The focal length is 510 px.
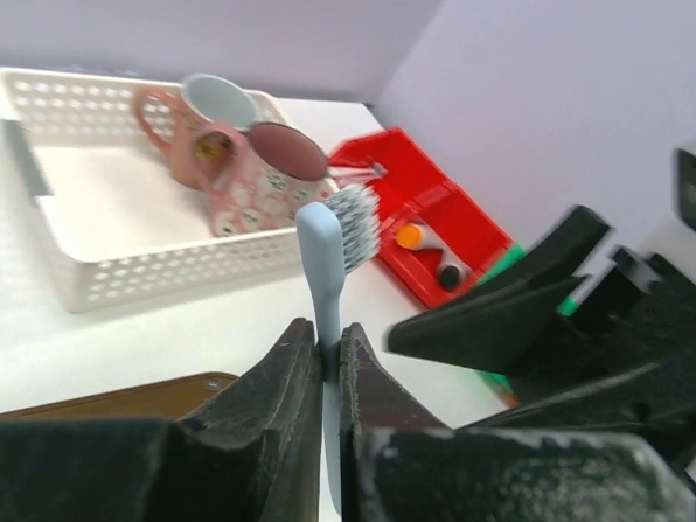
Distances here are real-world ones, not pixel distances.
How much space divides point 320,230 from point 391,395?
36 mm

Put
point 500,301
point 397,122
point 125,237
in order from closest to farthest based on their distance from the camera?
point 500,301
point 125,237
point 397,122

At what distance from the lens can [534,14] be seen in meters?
0.746

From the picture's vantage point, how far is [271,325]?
0.505 meters

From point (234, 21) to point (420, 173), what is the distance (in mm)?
323

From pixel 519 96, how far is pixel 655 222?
10.72 inches

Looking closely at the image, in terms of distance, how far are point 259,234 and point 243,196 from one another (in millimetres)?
53

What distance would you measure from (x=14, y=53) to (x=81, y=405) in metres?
0.414

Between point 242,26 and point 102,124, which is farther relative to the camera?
point 242,26

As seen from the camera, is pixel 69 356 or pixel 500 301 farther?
pixel 69 356

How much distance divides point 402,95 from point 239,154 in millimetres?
539

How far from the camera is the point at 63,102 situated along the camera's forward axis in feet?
1.541

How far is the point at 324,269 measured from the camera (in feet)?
0.362

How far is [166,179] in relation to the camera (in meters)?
0.549

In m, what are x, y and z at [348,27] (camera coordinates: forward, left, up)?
(0.775, -0.001, 0.354)

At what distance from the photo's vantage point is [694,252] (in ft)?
0.683

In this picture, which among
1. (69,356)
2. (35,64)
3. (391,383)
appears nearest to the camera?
(391,383)

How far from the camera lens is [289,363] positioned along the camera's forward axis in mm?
105

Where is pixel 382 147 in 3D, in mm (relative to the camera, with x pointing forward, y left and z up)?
(737, -50, 163)

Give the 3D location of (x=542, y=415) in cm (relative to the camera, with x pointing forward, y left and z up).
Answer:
(19.2, -7.4, -5.9)

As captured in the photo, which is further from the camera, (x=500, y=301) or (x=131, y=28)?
(x=131, y=28)

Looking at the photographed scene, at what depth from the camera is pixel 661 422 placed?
0.173 metres

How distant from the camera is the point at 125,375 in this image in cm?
39.8
